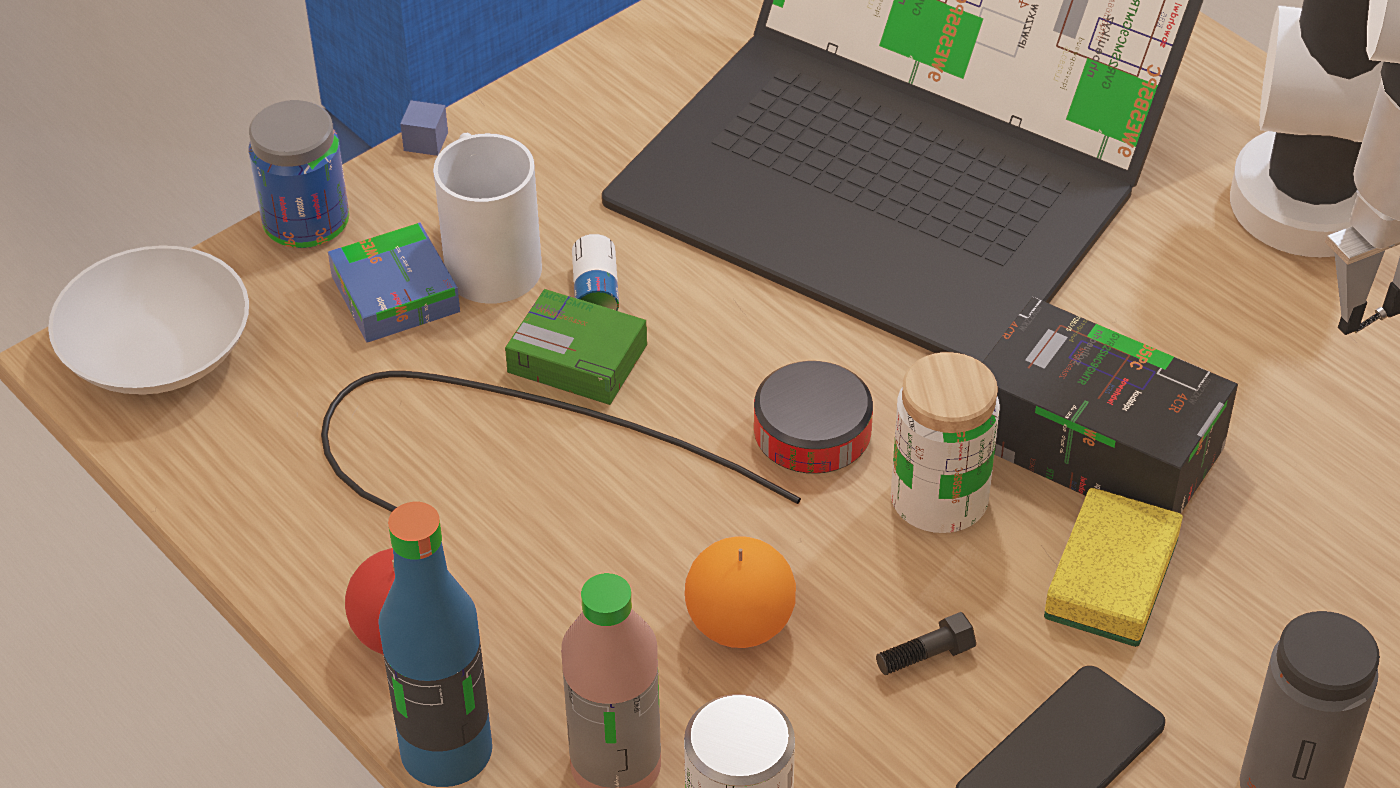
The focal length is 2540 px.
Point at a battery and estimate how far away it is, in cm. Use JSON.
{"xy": [595, 271], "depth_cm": 190.1}
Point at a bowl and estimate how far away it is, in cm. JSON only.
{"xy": [149, 319], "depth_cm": 191.1}
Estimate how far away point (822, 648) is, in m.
1.703
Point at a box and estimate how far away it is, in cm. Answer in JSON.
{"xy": [1105, 409], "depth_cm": 175.3}
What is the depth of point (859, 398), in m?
1.809
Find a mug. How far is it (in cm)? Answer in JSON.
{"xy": [489, 228], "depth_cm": 186.8}
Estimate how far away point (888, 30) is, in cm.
206.4
